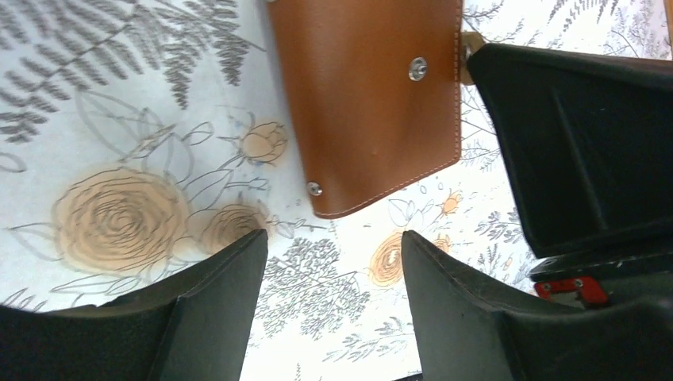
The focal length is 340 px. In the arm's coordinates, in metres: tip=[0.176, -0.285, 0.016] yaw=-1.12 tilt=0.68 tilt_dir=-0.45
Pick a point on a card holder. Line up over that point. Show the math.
Card holder: at (370, 51)
Going straight down, the gripper lands at: (312, 218)
Offset right in the image ≈ 0.017 m
Offset up in the image ≈ 0.074 m
Image right, in the arm's axes = (cos(yaw), sin(yaw)) = (cos(-1.12), sin(-1.12)) = (0.436, -0.900)
Image up, in the arm's axes = (-sin(yaw), cos(yaw)) = (0.900, 0.436)
Move = offset right * image right + offset up * image up = 0.017 * (0.436, -0.900) + 0.074 * (0.900, 0.436) = (0.074, 0.017) m
Goal = tip + move = (0.176, -0.285) + (0.074, 0.017) = (0.250, -0.268) m
Distance to move = sqrt(0.074^2 + 0.017^2) = 0.076 m
Lined up already (within 0.02 m)? 0.076 >= 0.02, so no
